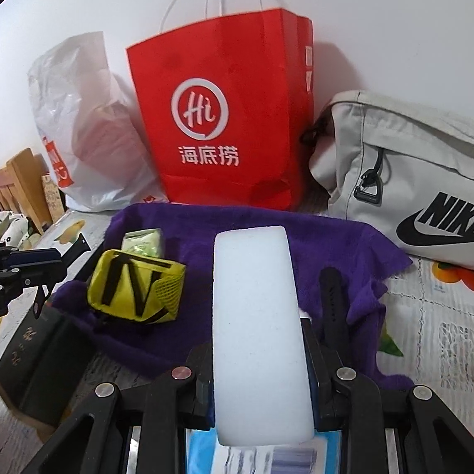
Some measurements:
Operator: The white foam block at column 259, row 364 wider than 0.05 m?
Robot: Nope
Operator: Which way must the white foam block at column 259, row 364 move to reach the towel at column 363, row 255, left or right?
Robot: Right
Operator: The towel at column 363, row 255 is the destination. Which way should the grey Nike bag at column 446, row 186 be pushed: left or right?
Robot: Left
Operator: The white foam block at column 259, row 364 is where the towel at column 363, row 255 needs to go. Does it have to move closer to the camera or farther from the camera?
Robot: Closer
